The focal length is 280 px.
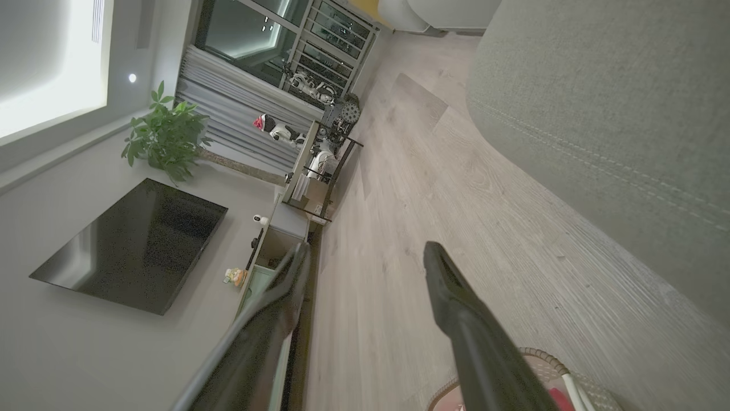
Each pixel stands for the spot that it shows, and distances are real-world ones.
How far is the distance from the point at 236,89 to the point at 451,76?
3.033 meters

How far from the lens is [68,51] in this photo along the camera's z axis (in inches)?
92.50

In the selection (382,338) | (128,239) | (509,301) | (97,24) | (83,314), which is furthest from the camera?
(97,24)

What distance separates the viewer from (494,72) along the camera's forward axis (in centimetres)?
36.9

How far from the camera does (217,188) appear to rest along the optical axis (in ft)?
9.435

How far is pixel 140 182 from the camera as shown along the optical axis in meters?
2.397

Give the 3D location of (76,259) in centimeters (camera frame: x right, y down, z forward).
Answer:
(-176.8, 33.2, 169.2)

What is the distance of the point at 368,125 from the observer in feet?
8.575

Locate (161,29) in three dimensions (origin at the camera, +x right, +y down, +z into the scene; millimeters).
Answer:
(-2281, -1975, 3127)

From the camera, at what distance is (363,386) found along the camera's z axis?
3.470 feet

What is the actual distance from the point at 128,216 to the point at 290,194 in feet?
3.899

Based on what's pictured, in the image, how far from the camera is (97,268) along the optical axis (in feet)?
5.618

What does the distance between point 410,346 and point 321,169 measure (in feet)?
7.756

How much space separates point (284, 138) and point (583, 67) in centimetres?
341.6

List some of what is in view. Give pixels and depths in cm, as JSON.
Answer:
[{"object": "TV", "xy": [131, 245], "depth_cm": 193.2}, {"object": "shelf", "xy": [319, 165], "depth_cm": 309.4}]

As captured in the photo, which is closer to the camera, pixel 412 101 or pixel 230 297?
pixel 412 101

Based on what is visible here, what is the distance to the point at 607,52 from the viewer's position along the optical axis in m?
0.210

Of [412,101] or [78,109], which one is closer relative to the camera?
[412,101]
